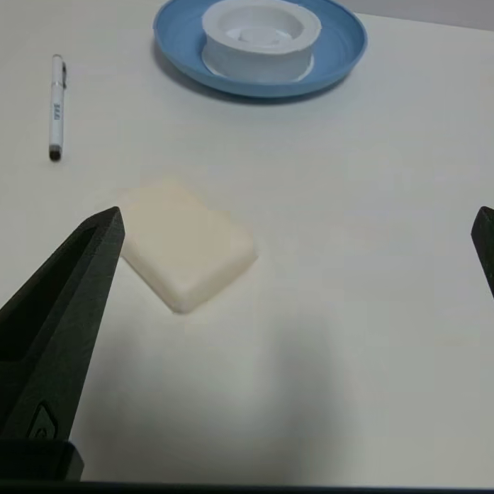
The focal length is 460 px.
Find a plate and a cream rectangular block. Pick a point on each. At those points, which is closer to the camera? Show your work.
Plate: pixel (345, 40), depth ≈ 45.3 cm
Cream rectangular block: pixel (186, 244), depth ≈ 26.2 cm
Compare the depths: 26.2 < 45.3
Closer to the camera: cream rectangular block
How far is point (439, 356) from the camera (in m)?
0.258
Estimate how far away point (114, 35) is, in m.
0.454
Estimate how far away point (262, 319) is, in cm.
26.5
